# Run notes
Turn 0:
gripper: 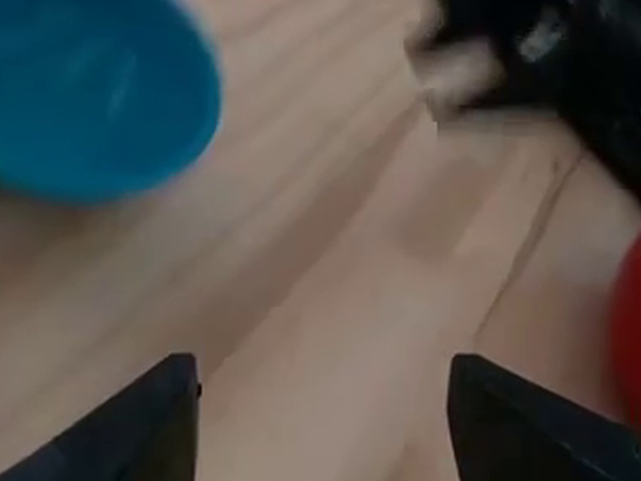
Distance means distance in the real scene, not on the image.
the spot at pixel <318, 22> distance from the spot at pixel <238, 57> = 3.9 inches
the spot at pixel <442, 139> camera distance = 22.0 inches
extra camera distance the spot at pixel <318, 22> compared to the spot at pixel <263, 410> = 7.5 inches
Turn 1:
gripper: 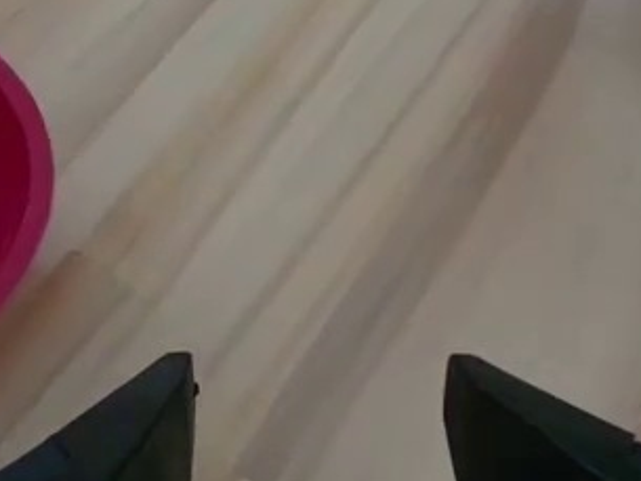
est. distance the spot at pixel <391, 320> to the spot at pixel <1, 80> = 6.5 inches
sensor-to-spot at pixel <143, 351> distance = 9.5 inches
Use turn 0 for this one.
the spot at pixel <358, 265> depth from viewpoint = 17.5 inches
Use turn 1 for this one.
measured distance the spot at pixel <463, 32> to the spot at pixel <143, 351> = 8.7 inches
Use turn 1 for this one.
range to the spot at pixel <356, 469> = 9.8 inches
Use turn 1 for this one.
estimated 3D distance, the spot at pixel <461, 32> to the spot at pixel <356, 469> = 8.5 inches
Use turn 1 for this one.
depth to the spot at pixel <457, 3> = 13.8 inches
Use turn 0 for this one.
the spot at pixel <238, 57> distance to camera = 18.9 inches
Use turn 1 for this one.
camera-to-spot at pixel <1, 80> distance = 8.1 inches
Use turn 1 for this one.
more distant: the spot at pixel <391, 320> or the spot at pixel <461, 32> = the spot at pixel <461, 32>
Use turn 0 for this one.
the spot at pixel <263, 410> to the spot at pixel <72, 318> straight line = 4.3 inches
